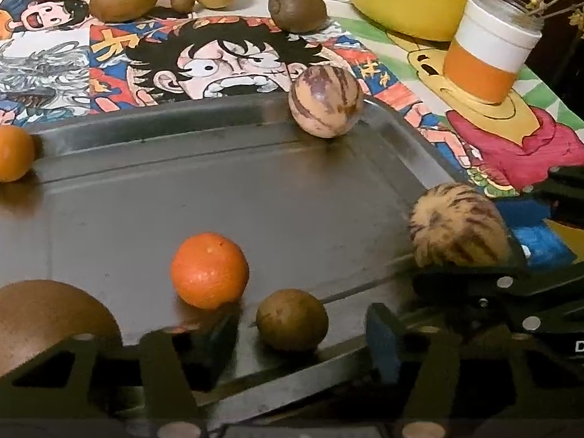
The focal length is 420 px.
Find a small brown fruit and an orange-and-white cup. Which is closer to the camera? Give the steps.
Small brown fruit: at (292, 322), depth ≈ 16.3 cm
Orange-and-white cup: at (498, 32), depth ≈ 33.8 cm
Compare the depths: 16.3 < 33.8
Closer to the camera: small brown fruit
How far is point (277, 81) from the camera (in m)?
0.333
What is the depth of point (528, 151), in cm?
36.1
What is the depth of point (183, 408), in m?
0.066
